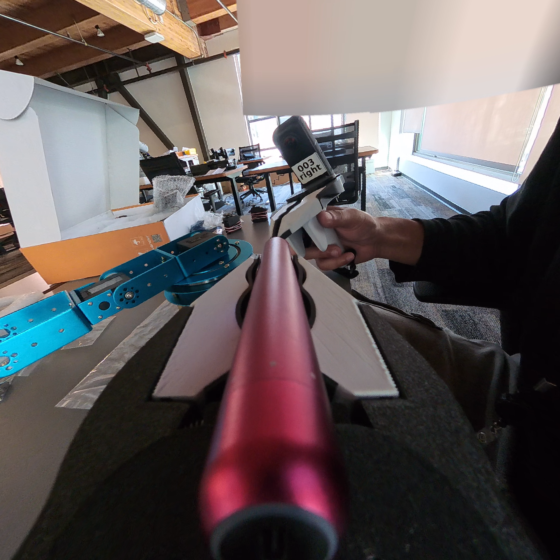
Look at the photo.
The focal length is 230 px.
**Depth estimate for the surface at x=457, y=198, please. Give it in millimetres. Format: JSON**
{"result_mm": 2554}

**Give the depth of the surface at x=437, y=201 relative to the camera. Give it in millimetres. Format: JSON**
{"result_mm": 2961}

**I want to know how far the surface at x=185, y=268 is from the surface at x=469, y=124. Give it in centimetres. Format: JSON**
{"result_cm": 329.7}

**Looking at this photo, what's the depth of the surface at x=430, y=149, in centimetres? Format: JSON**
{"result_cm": 345.4}

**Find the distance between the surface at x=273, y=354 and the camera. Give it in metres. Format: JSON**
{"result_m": 0.057}

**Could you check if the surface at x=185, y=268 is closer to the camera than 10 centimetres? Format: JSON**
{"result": false}

